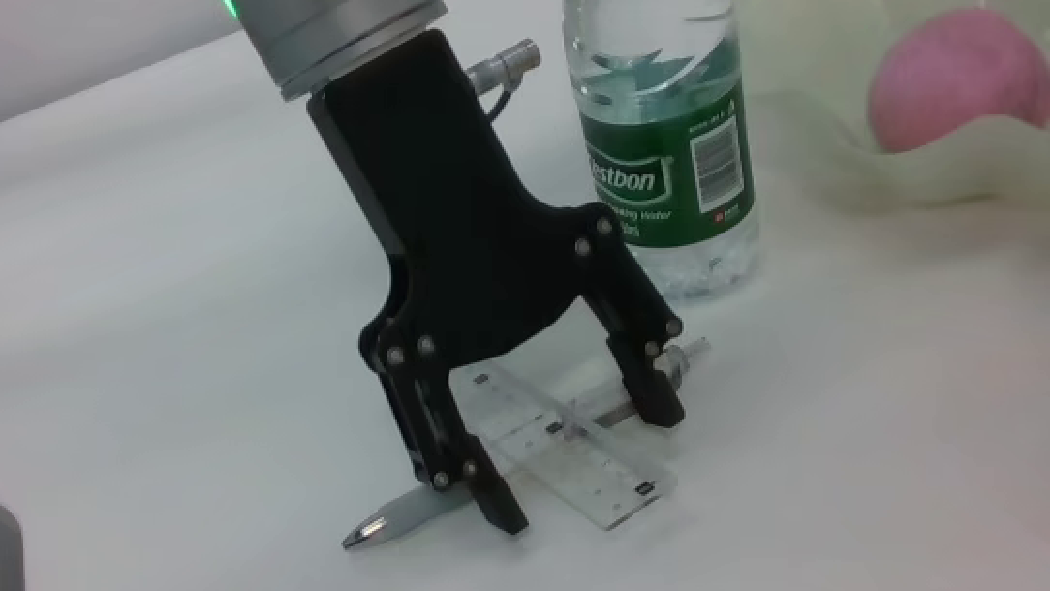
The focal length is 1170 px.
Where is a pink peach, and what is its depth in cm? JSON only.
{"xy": [954, 70], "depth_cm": 43.9}
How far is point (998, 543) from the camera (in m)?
0.332
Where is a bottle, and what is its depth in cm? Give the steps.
Location: (657, 99)
Endpoints: (572, 90), (740, 71)
Apparent size = √((740 - 572)² + (90 - 71)²) = 169 px
Actual size ≈ 5.8 cm
Distance from the camera = focal length · actual size / apparent size = 1170 · 5.8 / 169 = 40.2 cm
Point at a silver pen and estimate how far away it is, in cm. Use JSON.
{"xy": [388, 528], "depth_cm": 39.2}
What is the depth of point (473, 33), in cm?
71.6
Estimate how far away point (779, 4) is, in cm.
52.8
